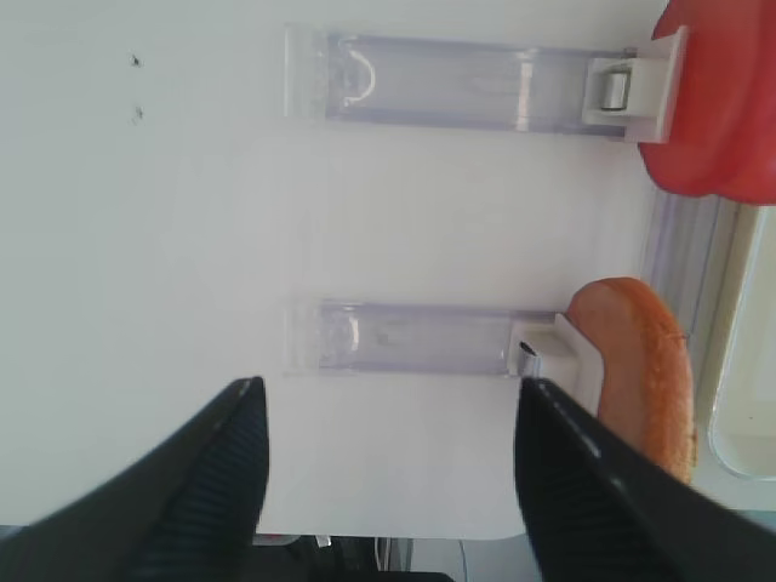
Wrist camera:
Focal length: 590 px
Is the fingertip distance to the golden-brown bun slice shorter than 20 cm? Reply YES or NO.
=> YES
